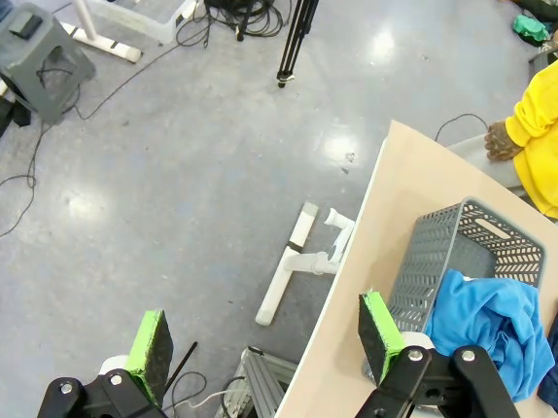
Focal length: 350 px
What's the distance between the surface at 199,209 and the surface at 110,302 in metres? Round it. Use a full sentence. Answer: Measured in 3D, the distance from the surface at 199,209 to the surface at 110,302 is 0.5 meters.
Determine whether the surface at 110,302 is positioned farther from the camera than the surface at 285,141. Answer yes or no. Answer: no
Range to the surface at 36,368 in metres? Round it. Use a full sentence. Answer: In camera coordinates, the surface at 36,368 has a depth of 1.1 meters.
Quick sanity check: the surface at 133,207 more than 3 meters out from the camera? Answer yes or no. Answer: no
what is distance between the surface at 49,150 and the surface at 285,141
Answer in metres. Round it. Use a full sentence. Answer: distance from the surface at 49,150 to the surface at 285,141 is roughly 1.0 meters
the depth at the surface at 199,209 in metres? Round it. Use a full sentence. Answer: The surface at 199,209 lies at roughly 1.4 meters from the camera.
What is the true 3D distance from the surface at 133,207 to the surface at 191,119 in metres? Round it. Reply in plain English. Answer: Straight-line distance, the surface at 133,207 to the surface at 191,119: 0.4 meters.
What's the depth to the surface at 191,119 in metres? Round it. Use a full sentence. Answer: Judging by eye, the surface at 191,119 is 1.4 meters from the camera.
